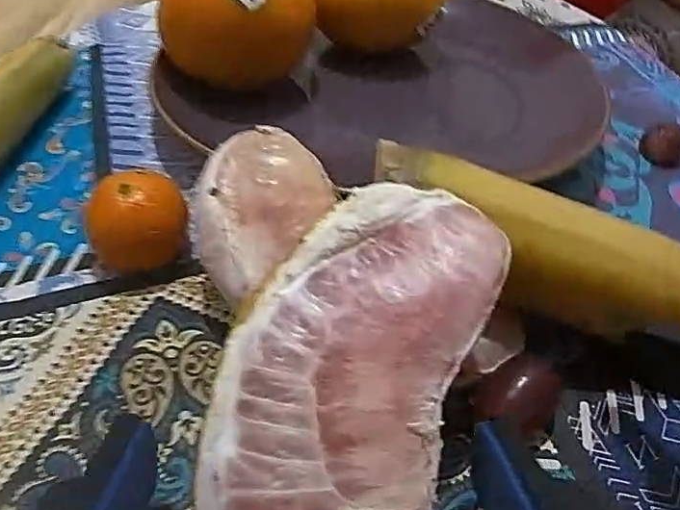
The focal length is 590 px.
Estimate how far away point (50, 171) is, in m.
0.218
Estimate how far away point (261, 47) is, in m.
0.215
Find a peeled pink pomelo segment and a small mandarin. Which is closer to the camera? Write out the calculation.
Peeled pink pomelo segment: at (342, 422), depth ≈ 11.1 cm
Small mandarin: at (136, 219), depth ≈ 16.9 cm
Compare the depths: 11.1 < 16.9
Closer to the camera: peeled pink pomelo segment
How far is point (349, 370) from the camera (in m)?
0.114
